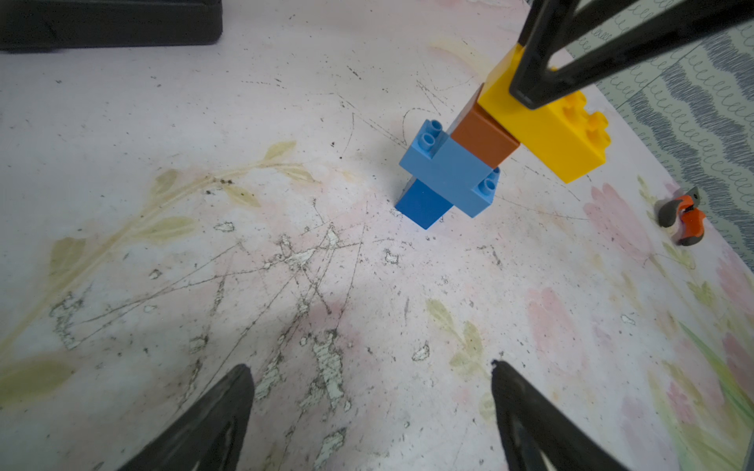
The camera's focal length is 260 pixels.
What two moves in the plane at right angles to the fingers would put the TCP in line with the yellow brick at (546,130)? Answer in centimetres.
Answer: right 8.3 cm, up 7.1 cm
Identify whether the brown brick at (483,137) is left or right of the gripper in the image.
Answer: right
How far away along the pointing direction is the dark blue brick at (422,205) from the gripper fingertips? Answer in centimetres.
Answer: 12.4 cm
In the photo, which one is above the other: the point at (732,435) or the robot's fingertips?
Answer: the robot's fingertips
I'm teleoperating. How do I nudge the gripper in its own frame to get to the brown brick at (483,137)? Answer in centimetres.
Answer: right 6.0 cm, up 6.5 cm, forward 8.5 cm
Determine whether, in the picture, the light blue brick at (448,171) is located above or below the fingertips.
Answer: above
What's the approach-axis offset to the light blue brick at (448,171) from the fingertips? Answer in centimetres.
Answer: 9.9 cm
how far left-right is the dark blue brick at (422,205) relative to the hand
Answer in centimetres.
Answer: right 3.8 cm
